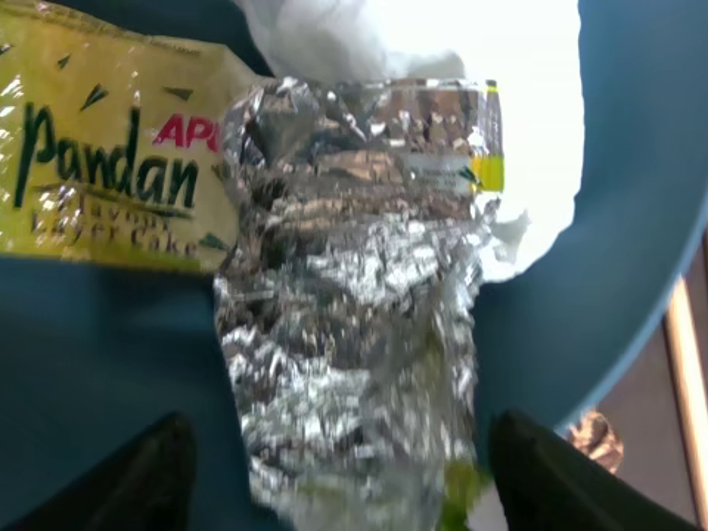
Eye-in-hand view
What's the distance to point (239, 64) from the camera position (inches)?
5 in.
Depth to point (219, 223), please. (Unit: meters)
0.12 m.
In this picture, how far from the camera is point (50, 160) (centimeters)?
11 cm.
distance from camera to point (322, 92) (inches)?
4 in.
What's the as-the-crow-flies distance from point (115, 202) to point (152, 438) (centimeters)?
6 cm.
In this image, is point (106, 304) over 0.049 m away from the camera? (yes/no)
Yes.
